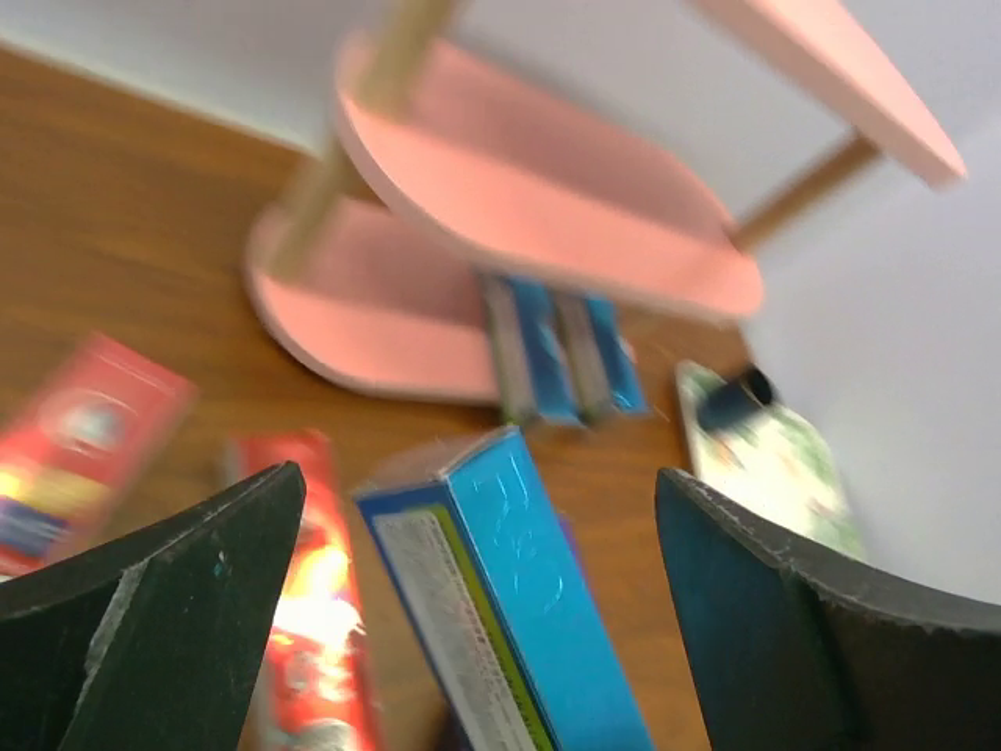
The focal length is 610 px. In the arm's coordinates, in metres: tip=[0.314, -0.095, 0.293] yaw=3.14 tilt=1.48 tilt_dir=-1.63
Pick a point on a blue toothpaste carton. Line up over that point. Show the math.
Blue toothpaste carton: at (460, 517)
Spot straight below the gripper: (220, 667)
Error right in the picture ≈ 0.015 m
Error up in the picture ≈ 0.008 m
Picture right, in the arm's axes = (cos(yaw), sin(yaw)) = (cos(3.14), sin(3.14)) = (-1.000, 0.002)
Picture up, in the arm's axes = (-sin(yaw), cos(yaw)) = (-0.002, -1.000)
Move = error right · picture right + error up · picture up = 0.015 · (-1.000, 0.002) + 0.008 · (-0.002, -1.000) = (-0.015, -0.008) m
Goal = tip + move = (0.314, -0.095) + (-0.015, -0.008) = (0.299, -0.103) m
Length of the move = √((-0.015)² + (-0.008)²) = 0.017 m
Lined up already (within 0.02 m)? 0.017 < 0.02, so yes
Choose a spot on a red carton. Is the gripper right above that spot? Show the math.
Red carton: at (110, 407)
Spot straight below the gripper: (220, 667)
Error right in the picture ≈ -0.097 m
Error up in the picture ≈ 0.115 m
Picture right, in the arm's axes = (cos(yaw), sin(yaw)) = (cos(3.14), sin(3.14)) = (-1.000, 0.002)
Picture up, in the arm's axes = (-sin(yaw), cos(yaw)) = (-0.002, -1.000)
Move = error right · picture right + error up · picture up = -0.097 · (-1.000, 0.002) + 0.115 · (-0.002, -1.000) = (0.097, -0.115) m
Goal = tip + move = (0.314, -0.095) + (0.097, -0.115) = (0.411, -0.210) m
Length of the move = √(0.097² + (-0.115)²) = 0.150 m
Lined up (within 0.02 m)? 0.150 ≥ 0.02, so no
